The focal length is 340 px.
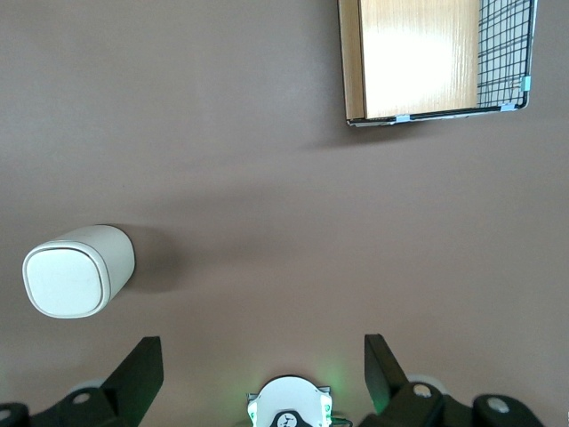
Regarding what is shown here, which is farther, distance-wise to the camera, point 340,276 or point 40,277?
point 340,276

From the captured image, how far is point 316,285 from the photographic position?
0.700 m

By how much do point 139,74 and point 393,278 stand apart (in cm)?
61.6

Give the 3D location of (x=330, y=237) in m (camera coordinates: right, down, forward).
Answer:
(0.082, 0.045, 0.675)

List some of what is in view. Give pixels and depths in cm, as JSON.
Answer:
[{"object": "trash can", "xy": [79, 271], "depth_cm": 53.9}]

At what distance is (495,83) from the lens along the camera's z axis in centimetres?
44.4

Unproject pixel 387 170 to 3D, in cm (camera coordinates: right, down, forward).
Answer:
(18.5, -8.2, 64.4)

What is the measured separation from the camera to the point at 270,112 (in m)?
0.615

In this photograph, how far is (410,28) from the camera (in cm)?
44.1

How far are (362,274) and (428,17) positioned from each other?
0.458 metres

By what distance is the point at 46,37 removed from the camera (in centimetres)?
57.9

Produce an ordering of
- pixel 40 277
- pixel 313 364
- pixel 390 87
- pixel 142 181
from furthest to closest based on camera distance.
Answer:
1. pixel 313 364
2. pixel 142 181
3. pixel 40 277
4. pixel 390 87

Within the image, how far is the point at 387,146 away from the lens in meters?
0.633

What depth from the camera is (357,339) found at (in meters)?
0.733

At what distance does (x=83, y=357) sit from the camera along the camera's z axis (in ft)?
2.413

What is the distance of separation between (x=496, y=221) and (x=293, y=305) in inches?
17.25

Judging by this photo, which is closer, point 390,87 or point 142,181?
point 390,87

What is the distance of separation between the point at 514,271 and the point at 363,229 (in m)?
0.332
